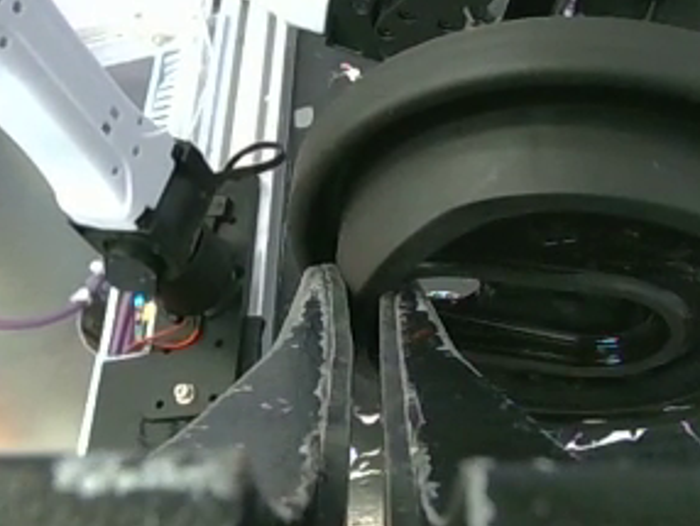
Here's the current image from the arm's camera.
Question: The point at <385, 143> closer than 68 mm to the lens? Answer yes or no.
Answer: no

Question: Is the point at <199, 106> farther from the camera than the point at <679, 346>? Answer yes or no.
Answer: yes

Question: What's the length of the vector from the point at <525, 424> to the point at <18, 375>? A rough figure will do. Answer in a sentence.
Answer: I'd say 696 mm.

Question: The point at <525, 424> vs the point at <104, 329>, which is nearer the lens? Answer in a sentence.
Answer: The point at <525, 424> sits closer.

Question: how about the point at <59, 297>, is it farther than 420 mm from the camera
Answer yes or no.
Answer: yes

Question: Tell me the distance from the camera to the point at <18, 375>. A rough figure will do. Tell me briefly.
Answer: Around 732 mm.

